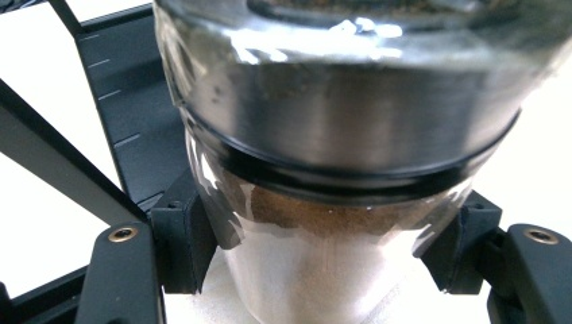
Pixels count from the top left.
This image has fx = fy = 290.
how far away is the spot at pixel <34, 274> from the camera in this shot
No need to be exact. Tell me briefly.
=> The spot at pixel <34, 274> lies at roughly 7 inches from the camera.
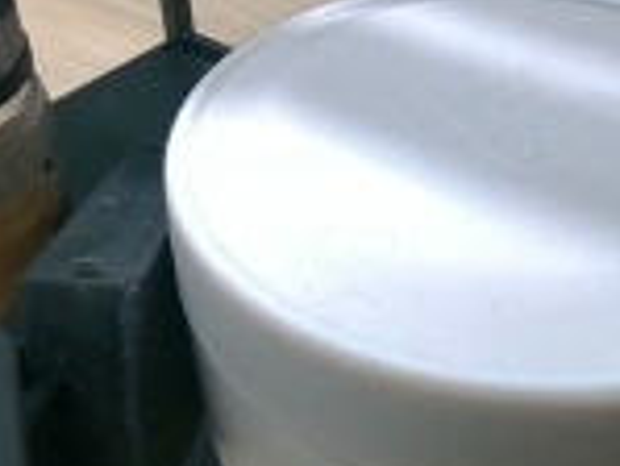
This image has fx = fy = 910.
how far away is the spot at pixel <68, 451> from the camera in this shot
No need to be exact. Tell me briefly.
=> The spot at pixel <68, 451> lies at roughly 3 inches from the camera.
